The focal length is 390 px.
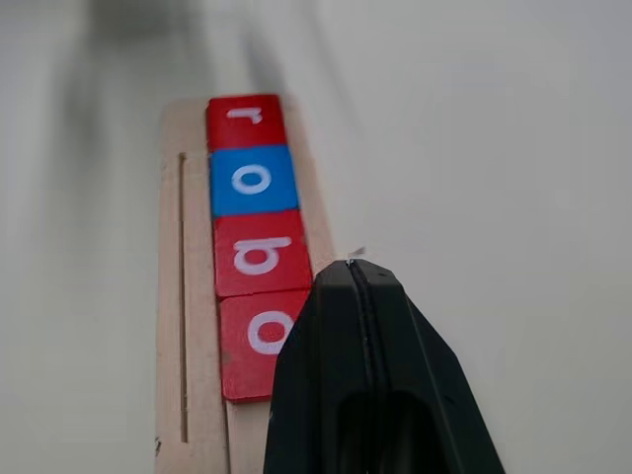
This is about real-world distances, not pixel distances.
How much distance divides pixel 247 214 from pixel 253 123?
0.04m

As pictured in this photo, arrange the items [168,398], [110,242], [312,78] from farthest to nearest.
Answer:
[312,78]
[110,242]
[168,398]

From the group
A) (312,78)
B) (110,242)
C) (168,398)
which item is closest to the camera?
(168,398)

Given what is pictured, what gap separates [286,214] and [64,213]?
3.52 inches

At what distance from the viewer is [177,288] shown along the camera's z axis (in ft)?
0.41

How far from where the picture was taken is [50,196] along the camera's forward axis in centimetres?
15.6

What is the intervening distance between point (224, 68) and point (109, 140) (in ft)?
0.23

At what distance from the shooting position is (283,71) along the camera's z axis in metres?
0.20

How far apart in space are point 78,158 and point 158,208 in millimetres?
46

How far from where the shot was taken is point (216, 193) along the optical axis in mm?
140

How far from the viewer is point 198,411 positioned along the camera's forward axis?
0.344 ft

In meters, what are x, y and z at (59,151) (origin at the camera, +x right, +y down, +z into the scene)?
(-0.109, -0.036, 0.168)

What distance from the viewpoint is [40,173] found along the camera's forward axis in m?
0.16

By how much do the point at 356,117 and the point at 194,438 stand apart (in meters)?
0.15

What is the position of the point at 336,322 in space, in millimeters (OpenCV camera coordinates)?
(4, 15, 68)

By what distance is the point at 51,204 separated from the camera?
0.15 metres

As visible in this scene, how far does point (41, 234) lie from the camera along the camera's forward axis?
5.78 inches

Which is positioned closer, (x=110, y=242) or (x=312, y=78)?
(x=110, y=242)

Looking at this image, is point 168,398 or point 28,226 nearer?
point 168,398

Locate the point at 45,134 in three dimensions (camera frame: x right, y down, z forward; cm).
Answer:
(-11.9, -4.5, 17.3)

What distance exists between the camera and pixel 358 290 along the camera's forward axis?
7.6cm

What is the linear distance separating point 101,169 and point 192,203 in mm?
53

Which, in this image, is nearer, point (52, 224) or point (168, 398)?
point (168, 398)
